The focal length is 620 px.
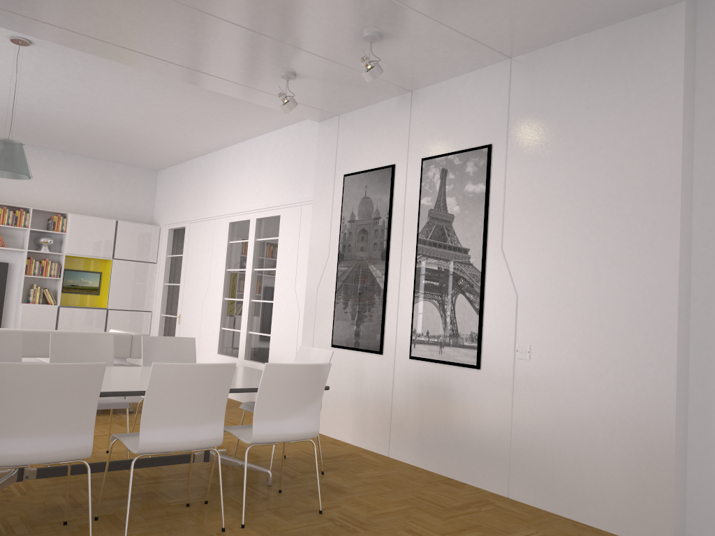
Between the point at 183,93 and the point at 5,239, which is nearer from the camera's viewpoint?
the point at 183,93

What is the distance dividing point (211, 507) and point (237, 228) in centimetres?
523

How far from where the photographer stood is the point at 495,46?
184 inches

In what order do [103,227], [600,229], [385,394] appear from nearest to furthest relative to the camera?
[600,229] → [385,394] → [103,227]

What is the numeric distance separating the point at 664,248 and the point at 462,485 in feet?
7.49

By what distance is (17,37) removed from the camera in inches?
220

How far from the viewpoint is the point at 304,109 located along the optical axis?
6.49 meters

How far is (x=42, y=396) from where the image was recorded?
284 centimetres

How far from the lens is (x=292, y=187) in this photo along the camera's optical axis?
750 centimetres

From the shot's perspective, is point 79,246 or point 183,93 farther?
point 79,246

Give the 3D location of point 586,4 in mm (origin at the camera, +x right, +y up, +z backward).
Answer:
(1472, 1613, -3984)

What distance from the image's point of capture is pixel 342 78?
555cm

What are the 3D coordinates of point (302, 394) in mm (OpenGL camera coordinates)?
(-332, -845, -3746)

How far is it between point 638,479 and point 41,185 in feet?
31.1

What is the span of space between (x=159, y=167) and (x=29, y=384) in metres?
8.52

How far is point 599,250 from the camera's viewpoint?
13.5 ft

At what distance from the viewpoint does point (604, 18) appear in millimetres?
4147

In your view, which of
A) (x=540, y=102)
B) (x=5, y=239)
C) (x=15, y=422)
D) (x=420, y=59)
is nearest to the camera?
(x=15, y=422)

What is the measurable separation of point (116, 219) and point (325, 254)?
5.60 meters

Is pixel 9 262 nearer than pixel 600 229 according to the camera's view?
No

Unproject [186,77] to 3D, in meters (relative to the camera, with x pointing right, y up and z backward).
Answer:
(-1.60, 1.67, -5.79)

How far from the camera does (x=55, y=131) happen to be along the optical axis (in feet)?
29.0

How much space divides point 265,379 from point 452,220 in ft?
7.51
